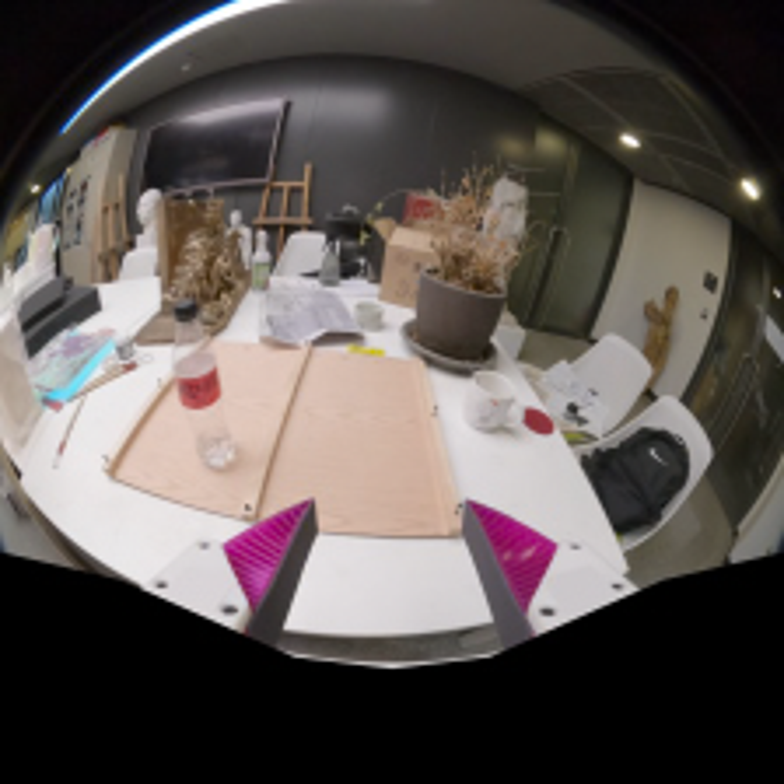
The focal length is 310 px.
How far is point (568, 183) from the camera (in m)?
2.335
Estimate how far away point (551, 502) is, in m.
0.444
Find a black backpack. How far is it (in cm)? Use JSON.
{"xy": [635, 481], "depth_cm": 69.8}
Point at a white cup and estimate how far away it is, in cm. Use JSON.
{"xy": [488, 404], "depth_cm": 53.0}
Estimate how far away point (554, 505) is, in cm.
43.8
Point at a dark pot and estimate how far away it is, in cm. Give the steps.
Location: (453, 323)
Edge pixels: (418, 309), (493, 331)
Apparent size = sqrt((493 - 418)**2 + (331 - 309)**2) = 78 px
Real size ~ 18.6 cm
Depth = focal length * real size / apparent size = 310 * 18.6 / 78 = 73.9 cm
